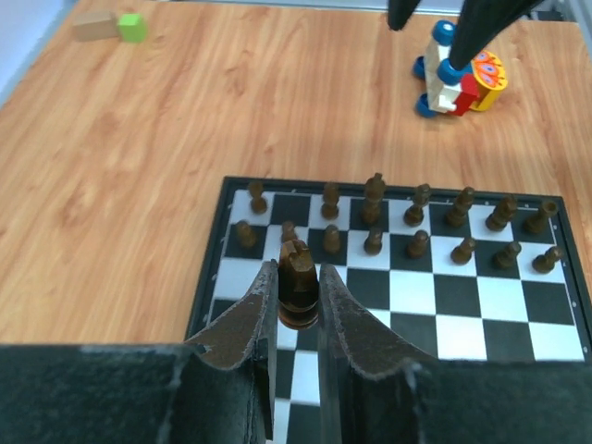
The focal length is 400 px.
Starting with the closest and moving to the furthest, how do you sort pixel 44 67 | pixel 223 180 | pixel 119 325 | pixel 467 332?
pixel 467 332, pixel 119 325, pixel 223 180, pixel 44 67

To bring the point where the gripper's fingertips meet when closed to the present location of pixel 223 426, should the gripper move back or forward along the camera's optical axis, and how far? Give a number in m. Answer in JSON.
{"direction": "back", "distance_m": 0.101}

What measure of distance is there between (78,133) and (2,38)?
0.614 feet

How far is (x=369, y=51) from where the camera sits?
1.669 ft

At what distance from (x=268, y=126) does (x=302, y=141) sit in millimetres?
44

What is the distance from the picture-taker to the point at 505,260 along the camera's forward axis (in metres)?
0.32

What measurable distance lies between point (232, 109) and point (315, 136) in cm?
10.5

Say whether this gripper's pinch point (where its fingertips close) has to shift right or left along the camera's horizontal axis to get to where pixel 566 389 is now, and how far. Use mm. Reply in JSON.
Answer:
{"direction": "right", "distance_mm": 21}

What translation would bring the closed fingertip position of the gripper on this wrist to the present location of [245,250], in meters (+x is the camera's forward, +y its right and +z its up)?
(0.199, -0.046, -0.006)

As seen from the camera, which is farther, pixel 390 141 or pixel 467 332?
pixel 390 141

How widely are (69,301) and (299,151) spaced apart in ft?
0.85

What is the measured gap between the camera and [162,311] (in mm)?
345

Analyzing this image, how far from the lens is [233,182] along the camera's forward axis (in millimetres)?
385

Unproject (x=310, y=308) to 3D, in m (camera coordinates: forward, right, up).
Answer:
(0.138, 0.005, -0.030)

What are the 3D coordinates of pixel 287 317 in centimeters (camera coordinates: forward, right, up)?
(14.0, -0.3, -3.4)

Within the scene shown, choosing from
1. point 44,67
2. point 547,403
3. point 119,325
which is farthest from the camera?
point 44,67

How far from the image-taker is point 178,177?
0.42 metres

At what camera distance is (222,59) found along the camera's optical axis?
513mm

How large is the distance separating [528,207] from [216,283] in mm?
285

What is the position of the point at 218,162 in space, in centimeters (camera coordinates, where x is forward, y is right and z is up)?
(42.6, -8.1, 6.3)

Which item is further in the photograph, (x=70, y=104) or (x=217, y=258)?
(x=70, y=104)

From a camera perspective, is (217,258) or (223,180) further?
(223,180)

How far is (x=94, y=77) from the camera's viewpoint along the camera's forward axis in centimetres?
50.6

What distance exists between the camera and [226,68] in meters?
0.50

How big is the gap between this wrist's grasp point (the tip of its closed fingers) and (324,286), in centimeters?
3.1

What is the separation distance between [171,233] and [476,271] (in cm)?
27.6

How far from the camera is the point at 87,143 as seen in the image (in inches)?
17.70
